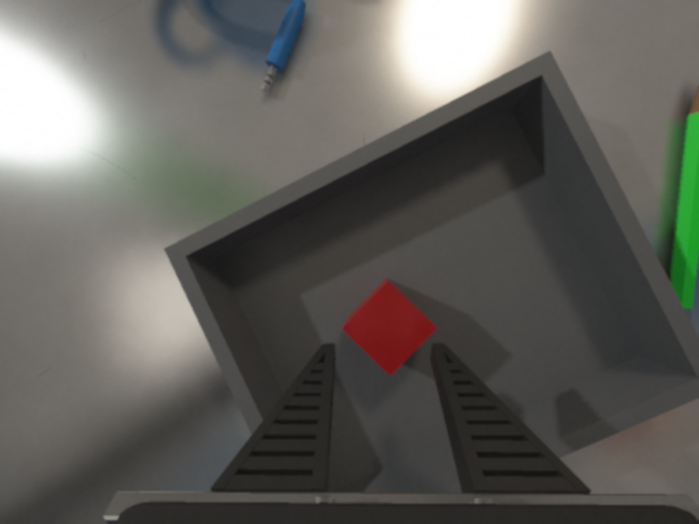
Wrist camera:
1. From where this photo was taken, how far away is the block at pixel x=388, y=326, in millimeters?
150 mm, roughly.
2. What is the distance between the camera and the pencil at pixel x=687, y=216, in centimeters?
About 16.4 cm from the camera.
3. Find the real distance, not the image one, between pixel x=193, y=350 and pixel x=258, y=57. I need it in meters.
~0.162 m
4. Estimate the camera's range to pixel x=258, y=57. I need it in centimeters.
I'd estimate 18.7 cm.
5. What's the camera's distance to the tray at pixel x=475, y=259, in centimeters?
Somewhere near 17.6 cm.
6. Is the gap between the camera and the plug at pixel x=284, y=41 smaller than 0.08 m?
Nope
